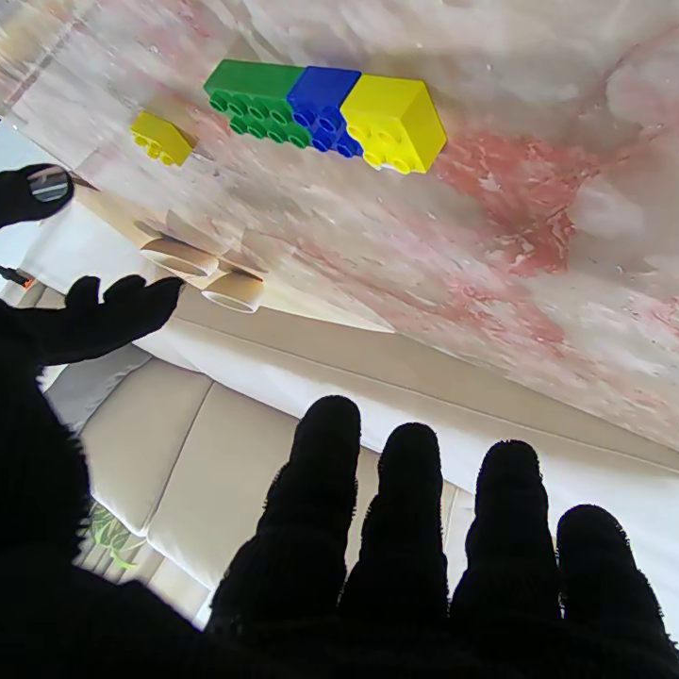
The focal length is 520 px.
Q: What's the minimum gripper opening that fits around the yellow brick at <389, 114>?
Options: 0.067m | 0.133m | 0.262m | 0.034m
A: 0.034m
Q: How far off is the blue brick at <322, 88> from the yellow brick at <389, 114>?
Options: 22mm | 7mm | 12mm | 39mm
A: 39mm
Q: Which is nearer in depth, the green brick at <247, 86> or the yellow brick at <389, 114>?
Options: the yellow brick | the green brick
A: the yellow brick
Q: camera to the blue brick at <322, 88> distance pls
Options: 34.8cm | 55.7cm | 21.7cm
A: 21.7cm
